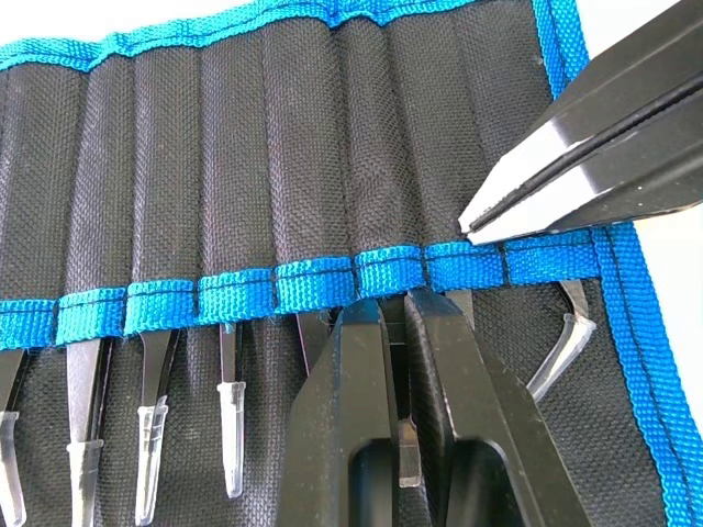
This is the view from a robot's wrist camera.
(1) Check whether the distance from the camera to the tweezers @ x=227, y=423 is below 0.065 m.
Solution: No.
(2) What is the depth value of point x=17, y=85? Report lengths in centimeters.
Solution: 12.2 cm.
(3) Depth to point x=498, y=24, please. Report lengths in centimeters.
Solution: 11.9 cm.
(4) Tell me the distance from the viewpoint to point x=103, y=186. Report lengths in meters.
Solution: 0.115 m.
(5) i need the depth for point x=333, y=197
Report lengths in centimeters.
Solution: 10.6 cm.
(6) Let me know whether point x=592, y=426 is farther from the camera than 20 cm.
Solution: No.
